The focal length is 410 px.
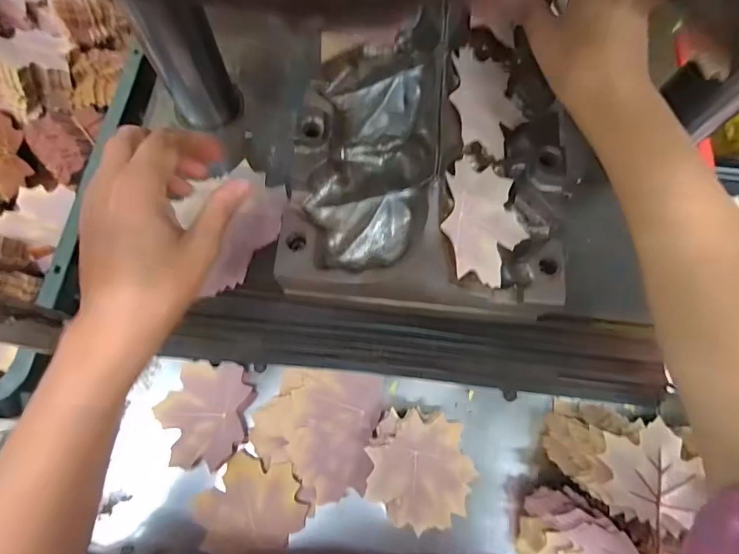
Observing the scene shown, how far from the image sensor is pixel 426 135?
0.848 feet

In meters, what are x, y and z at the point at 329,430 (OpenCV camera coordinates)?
(-0.037, 0.142, 0.382)

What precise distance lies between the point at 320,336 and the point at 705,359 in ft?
0.89

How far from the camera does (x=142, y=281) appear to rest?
21.3cm

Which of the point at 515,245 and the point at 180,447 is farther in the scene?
the point at 180,447

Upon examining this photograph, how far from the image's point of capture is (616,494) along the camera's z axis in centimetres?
32.3

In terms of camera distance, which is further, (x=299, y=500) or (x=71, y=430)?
(x=299, y=500)

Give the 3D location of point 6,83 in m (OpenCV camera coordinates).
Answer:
(-0.384, -0.205, 0.439)

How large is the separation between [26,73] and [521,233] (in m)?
0.53

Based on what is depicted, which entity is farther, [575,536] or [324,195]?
[575,536]

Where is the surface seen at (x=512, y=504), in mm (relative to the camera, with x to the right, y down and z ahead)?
(132, 211, 384)

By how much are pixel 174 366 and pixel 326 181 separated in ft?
0.86

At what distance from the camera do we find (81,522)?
23.5 cm

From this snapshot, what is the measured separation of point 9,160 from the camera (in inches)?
17.92

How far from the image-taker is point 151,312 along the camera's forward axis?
0.715 ft

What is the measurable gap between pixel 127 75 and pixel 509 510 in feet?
1.95

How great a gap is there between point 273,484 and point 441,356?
190 millimetres

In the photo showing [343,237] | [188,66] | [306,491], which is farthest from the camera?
[306,491]

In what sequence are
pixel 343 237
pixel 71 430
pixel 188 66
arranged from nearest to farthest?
pixel 71 430
pixel 343 237
pixel 188 66

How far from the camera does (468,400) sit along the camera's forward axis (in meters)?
0.41

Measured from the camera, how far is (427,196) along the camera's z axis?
0.789 ft

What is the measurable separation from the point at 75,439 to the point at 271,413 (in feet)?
0.62

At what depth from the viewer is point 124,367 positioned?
8.53 inches
